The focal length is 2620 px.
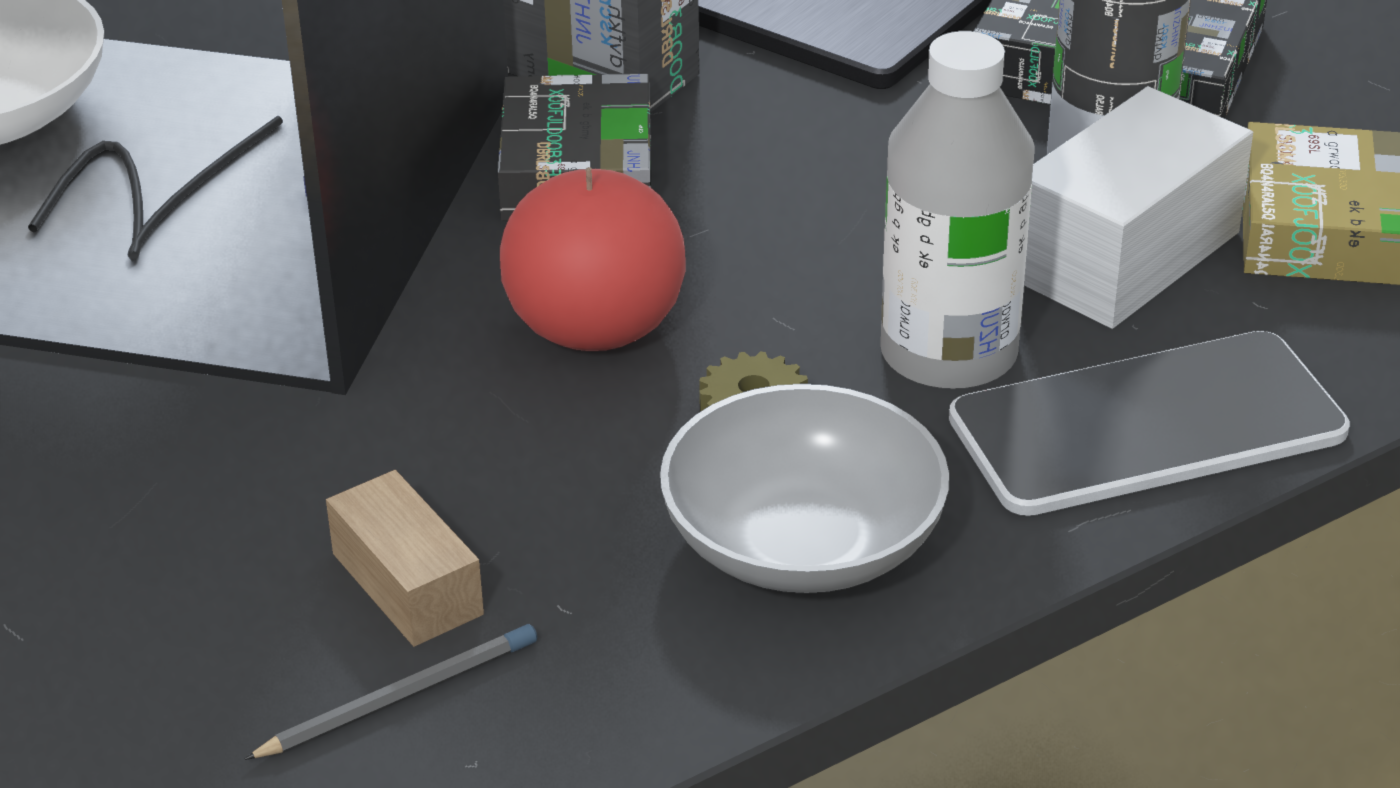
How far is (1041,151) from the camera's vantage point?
1.268 meters

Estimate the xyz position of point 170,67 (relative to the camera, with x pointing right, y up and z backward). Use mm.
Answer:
(-268, 165, -1326)

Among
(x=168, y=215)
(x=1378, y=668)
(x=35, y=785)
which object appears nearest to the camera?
(x=35, y=785)

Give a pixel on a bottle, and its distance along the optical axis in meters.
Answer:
(956,222), 1.071 meters

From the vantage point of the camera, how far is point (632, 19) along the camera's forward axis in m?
1.259

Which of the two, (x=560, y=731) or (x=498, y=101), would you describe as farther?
(x=498, y=101)

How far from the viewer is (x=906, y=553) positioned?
100.3cm

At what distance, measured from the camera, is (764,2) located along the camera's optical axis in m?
1.359

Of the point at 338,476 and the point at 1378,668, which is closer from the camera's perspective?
the point at 338,476

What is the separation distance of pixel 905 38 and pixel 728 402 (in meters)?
0.333

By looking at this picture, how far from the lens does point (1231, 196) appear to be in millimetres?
1189

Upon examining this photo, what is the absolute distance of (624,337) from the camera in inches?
44.21

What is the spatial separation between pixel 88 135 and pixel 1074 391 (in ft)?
1.649

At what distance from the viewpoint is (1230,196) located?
118.8 centimetres

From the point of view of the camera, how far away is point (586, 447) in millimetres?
1097

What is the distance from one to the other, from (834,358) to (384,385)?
7.70 inches

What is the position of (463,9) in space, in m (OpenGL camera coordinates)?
(-0.110, 0.179, -1.216)

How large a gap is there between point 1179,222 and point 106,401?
47.5 cm
